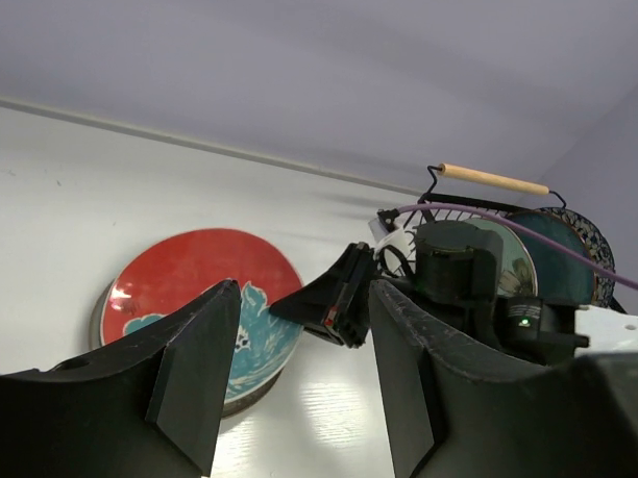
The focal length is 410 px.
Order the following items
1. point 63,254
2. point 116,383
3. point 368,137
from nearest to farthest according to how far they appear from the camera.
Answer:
point 116,383 < point 63,254 < point 368,137

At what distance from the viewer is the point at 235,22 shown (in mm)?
581

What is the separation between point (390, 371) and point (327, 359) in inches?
16.44

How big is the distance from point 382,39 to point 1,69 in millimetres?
552

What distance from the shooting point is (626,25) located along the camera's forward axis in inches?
27.78

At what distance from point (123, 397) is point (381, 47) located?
0.688 m

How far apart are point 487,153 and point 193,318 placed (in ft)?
2.917

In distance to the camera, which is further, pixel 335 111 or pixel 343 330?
pixel 335 111

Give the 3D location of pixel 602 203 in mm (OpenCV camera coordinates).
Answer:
(582, -73, 830)

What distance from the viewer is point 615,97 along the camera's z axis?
2.700ft

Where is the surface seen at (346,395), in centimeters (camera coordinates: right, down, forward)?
(3.3, 18.7, 48.6)

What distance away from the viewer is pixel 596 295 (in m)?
0.560

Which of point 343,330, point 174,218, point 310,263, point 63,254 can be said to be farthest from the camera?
point 310,263

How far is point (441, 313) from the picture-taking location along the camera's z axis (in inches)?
13.16

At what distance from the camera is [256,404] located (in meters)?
0.433

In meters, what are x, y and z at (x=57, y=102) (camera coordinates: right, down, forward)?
(-0.395, -0.206, 0.611)

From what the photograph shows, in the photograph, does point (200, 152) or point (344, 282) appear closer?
point (344, 282)

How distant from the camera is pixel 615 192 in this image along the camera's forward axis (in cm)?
80.9

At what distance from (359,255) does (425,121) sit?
0.469 meters

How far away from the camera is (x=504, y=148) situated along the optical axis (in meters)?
0.873

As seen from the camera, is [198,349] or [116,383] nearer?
[116,383]

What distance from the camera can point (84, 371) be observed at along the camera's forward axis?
6.6cm

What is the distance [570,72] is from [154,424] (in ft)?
3.001
